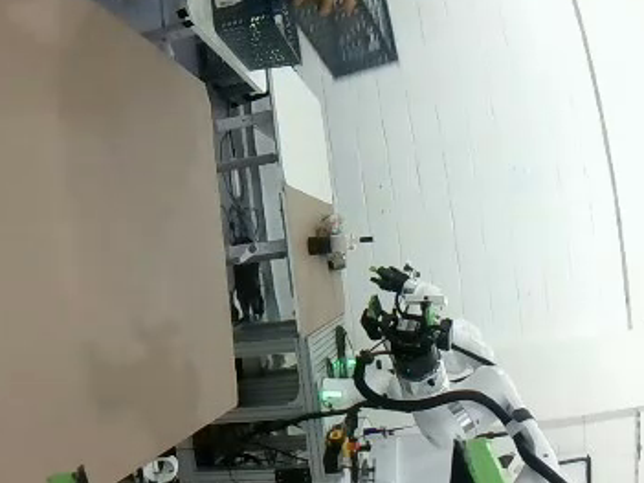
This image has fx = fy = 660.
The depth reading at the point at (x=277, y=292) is 4.25 m.
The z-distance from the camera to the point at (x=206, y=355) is 1.04 m.
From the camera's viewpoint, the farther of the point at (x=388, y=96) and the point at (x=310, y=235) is the point at (x=388, y=96).
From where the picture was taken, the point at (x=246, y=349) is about 2.90 m away.
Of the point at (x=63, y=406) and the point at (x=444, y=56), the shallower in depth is the point at (x=63, y=406).
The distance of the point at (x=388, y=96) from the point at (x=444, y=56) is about 0.47 m.
